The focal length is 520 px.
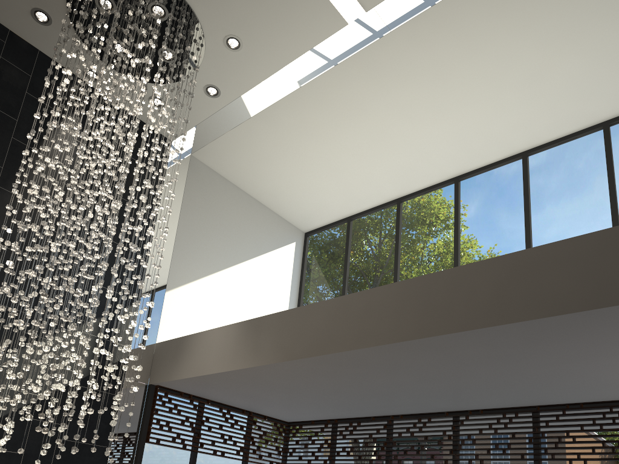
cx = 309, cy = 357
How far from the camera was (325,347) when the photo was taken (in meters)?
4.30

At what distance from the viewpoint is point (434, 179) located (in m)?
6.92

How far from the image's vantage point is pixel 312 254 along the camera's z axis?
828 cm

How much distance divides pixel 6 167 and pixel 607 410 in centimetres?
621

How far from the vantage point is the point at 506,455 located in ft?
17.6

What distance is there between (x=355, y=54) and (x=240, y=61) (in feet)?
3.89

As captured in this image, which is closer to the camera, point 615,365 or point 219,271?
point 615,365

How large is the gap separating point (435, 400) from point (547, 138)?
3.36 metres

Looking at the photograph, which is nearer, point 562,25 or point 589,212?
point 562,25

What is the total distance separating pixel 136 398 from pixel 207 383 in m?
0.85

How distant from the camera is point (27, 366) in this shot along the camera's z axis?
3806 millimetres

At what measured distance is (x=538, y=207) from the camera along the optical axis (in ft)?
19.5

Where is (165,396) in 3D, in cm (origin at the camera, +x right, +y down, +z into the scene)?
(-164, 45, 596)

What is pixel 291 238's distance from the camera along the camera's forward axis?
822 centimetres

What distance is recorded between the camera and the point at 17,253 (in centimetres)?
373

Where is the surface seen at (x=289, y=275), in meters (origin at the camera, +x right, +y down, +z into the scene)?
(-0.30, -1.27, 8.08)

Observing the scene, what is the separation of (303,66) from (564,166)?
311 centimetres

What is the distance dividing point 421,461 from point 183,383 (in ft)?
9.32

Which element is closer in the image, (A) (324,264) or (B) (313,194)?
(B) (313,194)

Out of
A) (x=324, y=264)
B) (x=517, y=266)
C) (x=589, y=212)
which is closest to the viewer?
(x=517, y=266)

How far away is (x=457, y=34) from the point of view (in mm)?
4874

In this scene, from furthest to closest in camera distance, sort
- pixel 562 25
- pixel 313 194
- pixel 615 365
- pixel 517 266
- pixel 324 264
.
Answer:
pixel 324 264, pixel 313 194, pixel 562 25, pixel 615 365, pixel 517 266

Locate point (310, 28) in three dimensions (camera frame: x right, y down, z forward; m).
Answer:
(0.01, -3.12, 4.95)
